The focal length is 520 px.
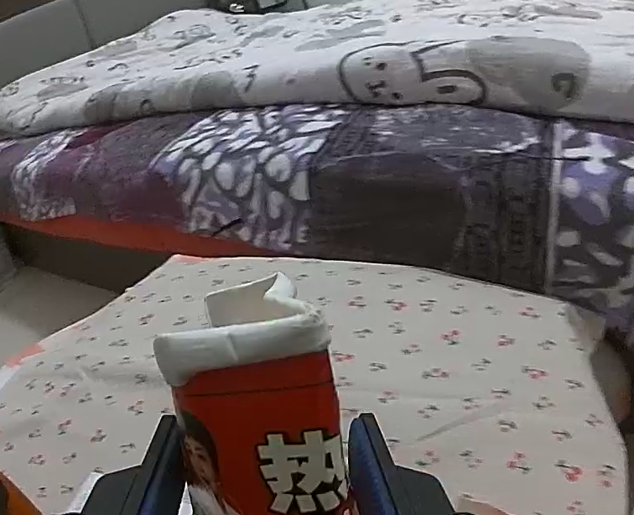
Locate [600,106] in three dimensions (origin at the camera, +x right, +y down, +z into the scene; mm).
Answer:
(308, -169, 485)

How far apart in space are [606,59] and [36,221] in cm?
115.4

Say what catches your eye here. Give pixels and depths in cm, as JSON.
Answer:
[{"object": "red paper cup", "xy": [278, 504], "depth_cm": 8.4}]

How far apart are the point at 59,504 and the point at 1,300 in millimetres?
1142

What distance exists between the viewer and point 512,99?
0.546 m

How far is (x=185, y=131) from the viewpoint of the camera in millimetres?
805

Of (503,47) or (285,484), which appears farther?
(503,47)

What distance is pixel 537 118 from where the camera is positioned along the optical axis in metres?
0.524

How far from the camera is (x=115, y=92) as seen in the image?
1030 millimetres

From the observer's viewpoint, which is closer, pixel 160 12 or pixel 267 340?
pixel 267 340

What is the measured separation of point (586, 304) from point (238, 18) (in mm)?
1943

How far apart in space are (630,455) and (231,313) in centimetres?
63.1

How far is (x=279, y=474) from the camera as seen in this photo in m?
0.085

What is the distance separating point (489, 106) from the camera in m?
0.568

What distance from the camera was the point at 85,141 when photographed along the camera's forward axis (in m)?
0.978

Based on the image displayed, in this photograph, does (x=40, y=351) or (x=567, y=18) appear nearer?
(x=40, y=351)

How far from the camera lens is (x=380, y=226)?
1.779 ft

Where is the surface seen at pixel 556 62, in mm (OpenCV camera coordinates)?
(274, -225, 515)
